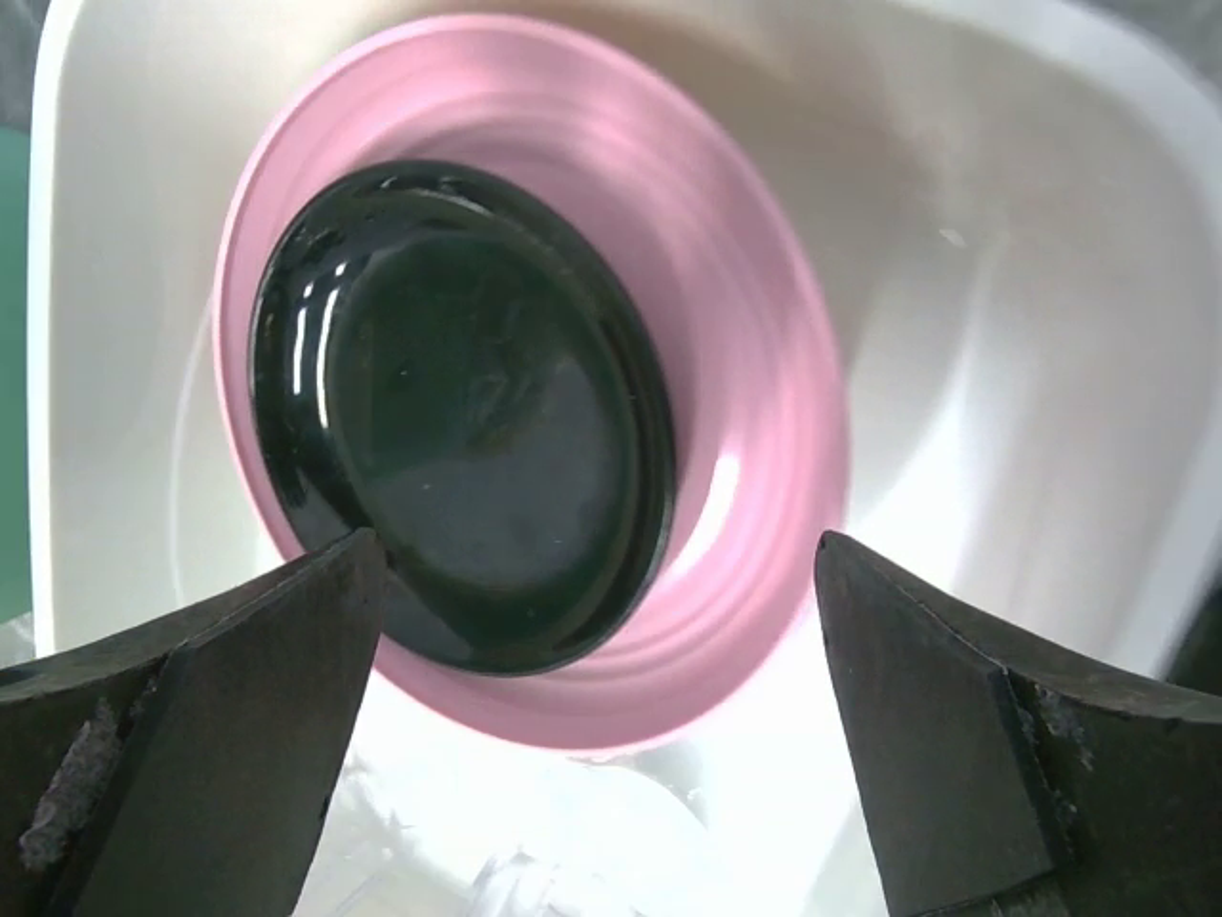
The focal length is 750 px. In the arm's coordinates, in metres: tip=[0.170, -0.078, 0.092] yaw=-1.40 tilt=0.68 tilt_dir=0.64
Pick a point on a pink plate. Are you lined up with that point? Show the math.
Pink plate: at (736, 480)
Going straight down, the gripper lands at: (663, 487)
Gap right in the image ≈ 0.011 m
Gap up in the image ≈ -0.006 m
Image right, in the arm's axes = (cos(yaw), sin(yaw)) = (cos(-1.40), sin(-1.40)) = (0.170, -0.985)
Image up, in the arm's axes = (-sin(yaw), cos(yaw)) = (0.985, 0.170)
Move = gap right × image right + gap up × image up = 0.011 × (0.170, -0.985) + (-0.006) × (0.985, 0.170) = (-0.004, -0.012) m
Target = tip + move = (0.170, -0.078) + (-0.004, -0.012) = (0.166, -0.090) m
Distance to move = √((-0.004)² + (-0.012)²) = 0.013 m
Lined up (within 0.02 m)? 0.013 < 0.02, so yes
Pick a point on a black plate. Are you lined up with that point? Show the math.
Black plate: at (461, 409)
Going straight down, the gripper lands at: (663, 487)
Gap right in the image ≈ -0.062 m
Gap up in the image ≈ 0.014 m
Image right, in the arm's axes = (cos(yaw), sin(yaw)) = (cos(-1.40), sin(-1.40)) = (0.170, -0.985)
Image up, in the arm's axes = (-sin(yaw), cos(yaw)) = (0.985, 0.170)
Move = gap right × image right + gap up × image up = -0.062 × (0.170, -0.985) + 0.014 × (0.985, 0.170) = (0.003, 0.063) m
Target = tip + move = (0.170, -0.078) + (0.003, 0.063) = (0.173, -0.015) m
Distance to move = √(0.003² + 0.063²) = 0.063 m
Lined up (within 0.02 m)? 0.063 ≥ 0.02, so no
